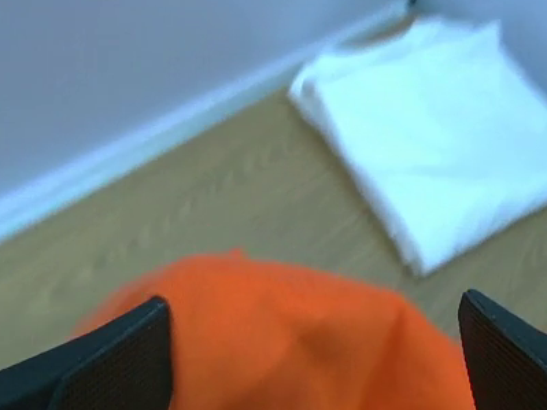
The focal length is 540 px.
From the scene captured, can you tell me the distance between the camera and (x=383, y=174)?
0.459 m

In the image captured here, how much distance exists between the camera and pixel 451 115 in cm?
50.8

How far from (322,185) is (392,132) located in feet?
0.263

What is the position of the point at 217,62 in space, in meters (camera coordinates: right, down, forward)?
(-0.049, -0.128, 0.502)

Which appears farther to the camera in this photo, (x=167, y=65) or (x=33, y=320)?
(x=167, y=65)

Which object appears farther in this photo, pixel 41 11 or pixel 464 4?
pixel 464 4

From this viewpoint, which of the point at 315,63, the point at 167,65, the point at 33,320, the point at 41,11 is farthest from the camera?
the point at 315,63

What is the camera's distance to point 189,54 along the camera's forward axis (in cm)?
47.0

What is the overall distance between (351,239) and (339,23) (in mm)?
263

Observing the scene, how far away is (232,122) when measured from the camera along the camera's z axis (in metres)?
0.506

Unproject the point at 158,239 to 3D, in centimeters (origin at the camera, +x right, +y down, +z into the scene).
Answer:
(-9.0, 2.8, 43.9)

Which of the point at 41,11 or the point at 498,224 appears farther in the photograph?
the point at 498,224

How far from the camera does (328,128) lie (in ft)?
1.595

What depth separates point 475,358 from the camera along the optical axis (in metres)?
0.129

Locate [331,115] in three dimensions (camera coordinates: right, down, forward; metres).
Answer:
(0.052, -0.079, 0.478)

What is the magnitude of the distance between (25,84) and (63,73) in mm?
27

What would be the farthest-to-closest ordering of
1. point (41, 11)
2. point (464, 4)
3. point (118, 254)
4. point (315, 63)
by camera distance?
1. point (464, 4)
2. point (315, 63)
3. point (118, 254)
4. point (41, 11)

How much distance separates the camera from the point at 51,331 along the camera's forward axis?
1.294ft

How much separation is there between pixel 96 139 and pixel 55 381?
1.330 ft

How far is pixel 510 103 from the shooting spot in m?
0.529

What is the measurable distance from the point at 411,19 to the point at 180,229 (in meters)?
0.380

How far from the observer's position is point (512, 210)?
18.21 inches

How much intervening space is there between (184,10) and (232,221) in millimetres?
168
